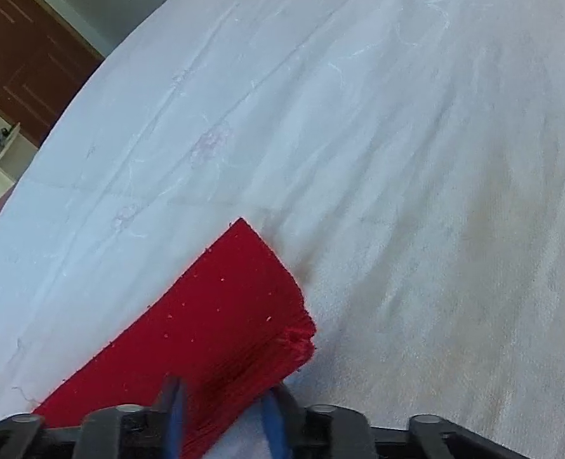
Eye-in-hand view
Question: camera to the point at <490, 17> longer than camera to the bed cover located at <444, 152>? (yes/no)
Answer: yes

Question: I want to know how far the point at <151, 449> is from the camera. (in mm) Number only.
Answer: 86

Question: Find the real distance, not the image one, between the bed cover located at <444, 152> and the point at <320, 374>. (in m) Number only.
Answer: 0.100

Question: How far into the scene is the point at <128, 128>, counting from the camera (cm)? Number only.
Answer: 38.2

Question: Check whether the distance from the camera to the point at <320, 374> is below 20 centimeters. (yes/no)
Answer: yes

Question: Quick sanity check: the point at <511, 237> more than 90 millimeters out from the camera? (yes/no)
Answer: yes

